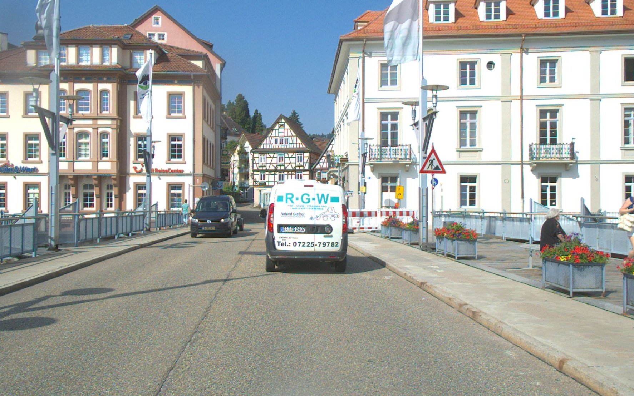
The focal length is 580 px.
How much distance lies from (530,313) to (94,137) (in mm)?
39743

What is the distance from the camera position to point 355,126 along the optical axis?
111 ft

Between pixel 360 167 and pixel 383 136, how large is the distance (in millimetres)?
10606

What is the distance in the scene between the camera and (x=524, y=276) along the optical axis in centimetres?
1069

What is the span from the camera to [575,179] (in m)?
32.6

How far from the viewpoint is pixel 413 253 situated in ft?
51.5

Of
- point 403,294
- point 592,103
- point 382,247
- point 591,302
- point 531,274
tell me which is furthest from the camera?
point 592,103

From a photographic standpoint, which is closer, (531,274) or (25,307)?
(25,307)

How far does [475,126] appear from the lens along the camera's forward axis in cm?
3357

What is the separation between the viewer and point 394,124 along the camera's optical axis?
1561 inches

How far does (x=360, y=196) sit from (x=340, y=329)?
22.7m

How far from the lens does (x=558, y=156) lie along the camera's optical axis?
32.8 m

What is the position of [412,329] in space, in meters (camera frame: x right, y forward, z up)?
(1.12, 6.81, -1.48)

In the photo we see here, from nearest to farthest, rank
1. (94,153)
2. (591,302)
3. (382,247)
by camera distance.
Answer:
(591,302), (382,247), (94,153)

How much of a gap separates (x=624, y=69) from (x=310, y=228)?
27854mm

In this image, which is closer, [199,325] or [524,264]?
[199,325]

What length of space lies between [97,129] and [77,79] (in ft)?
12.6

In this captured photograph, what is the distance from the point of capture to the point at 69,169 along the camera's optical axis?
41744mm

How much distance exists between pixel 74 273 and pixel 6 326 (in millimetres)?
5386

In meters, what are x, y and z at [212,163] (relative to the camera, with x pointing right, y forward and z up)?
(-9.22, 50.96, 2.87)

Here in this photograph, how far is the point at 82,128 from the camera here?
41860 millimetres

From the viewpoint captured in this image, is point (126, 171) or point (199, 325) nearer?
point (199, 325)

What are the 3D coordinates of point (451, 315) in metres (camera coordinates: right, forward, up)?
(1.77, 7.63, -1.48)
